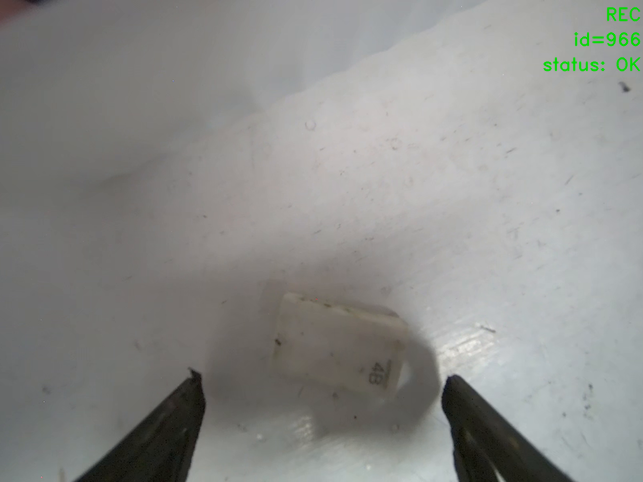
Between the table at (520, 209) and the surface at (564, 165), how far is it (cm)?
2.1 cm
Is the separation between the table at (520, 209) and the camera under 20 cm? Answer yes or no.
yes
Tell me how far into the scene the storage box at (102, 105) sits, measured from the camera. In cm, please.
9.1 cm
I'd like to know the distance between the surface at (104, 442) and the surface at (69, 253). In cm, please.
6.7 cm
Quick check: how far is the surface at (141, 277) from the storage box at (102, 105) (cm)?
5.7 cm
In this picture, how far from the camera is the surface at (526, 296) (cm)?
9.9 cm
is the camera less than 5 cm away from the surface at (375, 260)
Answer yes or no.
no
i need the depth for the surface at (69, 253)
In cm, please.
9.8 cm
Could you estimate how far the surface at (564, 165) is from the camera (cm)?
9.7 cm
